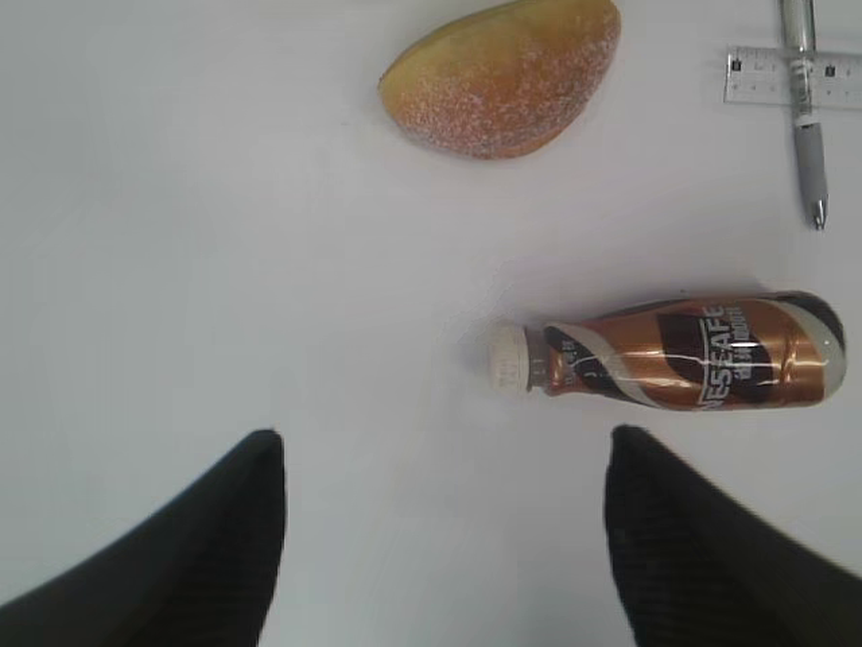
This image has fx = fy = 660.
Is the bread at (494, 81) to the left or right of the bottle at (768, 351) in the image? Left.
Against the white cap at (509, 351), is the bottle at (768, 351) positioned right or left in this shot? Right.
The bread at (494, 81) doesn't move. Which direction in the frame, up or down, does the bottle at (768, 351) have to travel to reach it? Up.
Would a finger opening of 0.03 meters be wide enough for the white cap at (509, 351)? Yes.
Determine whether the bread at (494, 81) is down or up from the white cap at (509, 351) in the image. Up.
